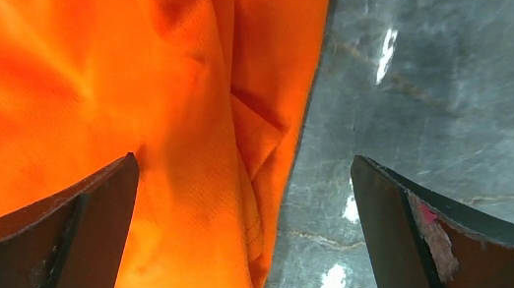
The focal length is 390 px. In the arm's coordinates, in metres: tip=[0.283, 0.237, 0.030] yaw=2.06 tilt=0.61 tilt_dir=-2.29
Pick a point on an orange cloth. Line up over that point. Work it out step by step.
Orange cloth: pixel (136, 13)
Spot straight below the gripper: (244, 165)
Offset right in the image ≈ -0.036 m
Offset up in the image ≈ 0.059 m
Image right, in the arm's axes = (cos(yaw), sin(yaw)) = (cos(2.06), sin(2.06)) = (-0.470, 0.883)
Image up, in the arm's axes = (-sin(yaw), cos(yaw)) = (-0.883, -0.470)
Move = offset right * image right + offset up * image up = -0.036 * (-0.470, 0.883) + 0.059 * (-0.883, -0.470) = (-0.035, -0.060) m
Goal = tip + move = (0.283, 0.237) + (-0.035, -0.060) = (0.248, 0.177) m
Distance to move = sqrt((-0.035)^2 + (-0.060)^2) = 0.069 m
Lined up before moving (within 0.02 m)? 0.069 >= 0.02, so no
